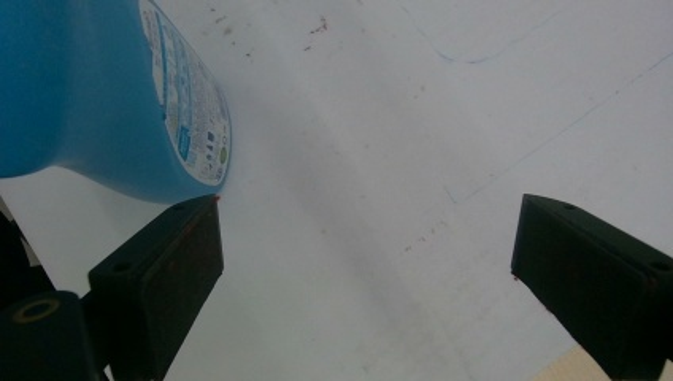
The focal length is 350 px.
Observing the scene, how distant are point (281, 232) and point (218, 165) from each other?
64 mm

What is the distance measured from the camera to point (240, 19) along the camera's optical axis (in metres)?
0.26

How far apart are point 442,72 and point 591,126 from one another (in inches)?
4.63

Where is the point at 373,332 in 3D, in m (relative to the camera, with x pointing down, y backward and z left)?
(0.103, -0.248, -0.027)

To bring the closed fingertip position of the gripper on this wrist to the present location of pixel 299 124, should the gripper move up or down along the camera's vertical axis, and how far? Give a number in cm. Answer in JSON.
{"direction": "up", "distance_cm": 5.5}

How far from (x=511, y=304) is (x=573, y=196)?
92 mm

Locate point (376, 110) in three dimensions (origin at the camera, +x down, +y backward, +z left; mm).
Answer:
(-59, -255, -30)

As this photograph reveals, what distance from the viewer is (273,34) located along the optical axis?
256 mm

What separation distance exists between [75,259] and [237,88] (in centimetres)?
16.7

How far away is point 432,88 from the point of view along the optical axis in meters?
0.26

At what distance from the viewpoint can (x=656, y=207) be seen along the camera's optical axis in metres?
0.25

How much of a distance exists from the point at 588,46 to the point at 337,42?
0.617ft

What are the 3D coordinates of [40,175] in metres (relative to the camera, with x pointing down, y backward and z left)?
(-0.011, -0.244, 0.210)

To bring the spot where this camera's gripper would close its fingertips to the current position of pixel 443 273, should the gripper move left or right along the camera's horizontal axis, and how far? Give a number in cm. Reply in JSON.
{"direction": "right", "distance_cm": 6.9}

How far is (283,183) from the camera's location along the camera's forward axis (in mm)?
251

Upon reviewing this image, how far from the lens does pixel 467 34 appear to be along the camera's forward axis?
25.8cm

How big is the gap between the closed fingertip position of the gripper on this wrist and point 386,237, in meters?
0.14

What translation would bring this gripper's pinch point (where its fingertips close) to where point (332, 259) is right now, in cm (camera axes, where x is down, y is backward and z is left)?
(4.3, -13.6, 1.2)

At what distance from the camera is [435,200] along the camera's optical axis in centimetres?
25.2

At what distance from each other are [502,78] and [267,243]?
212 mm

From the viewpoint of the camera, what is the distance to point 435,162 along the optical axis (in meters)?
0.25

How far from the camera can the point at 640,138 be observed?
0.25 metres
